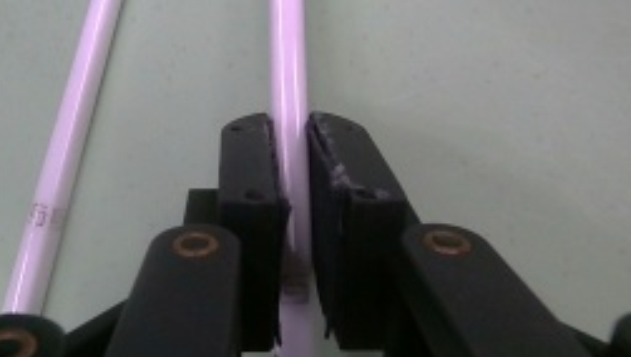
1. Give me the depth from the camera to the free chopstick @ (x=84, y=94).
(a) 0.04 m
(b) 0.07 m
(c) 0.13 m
c
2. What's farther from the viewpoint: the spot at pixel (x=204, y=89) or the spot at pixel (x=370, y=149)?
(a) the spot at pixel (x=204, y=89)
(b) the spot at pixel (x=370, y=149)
a
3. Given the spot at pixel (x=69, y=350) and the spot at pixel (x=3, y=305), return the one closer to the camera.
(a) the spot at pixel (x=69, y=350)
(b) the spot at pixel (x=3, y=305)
a
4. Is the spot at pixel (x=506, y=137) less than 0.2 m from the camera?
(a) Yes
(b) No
a
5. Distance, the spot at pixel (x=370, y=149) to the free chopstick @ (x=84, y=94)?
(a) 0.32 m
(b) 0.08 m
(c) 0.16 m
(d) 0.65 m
b
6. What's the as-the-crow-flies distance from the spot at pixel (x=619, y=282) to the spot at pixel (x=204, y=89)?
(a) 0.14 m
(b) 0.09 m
b
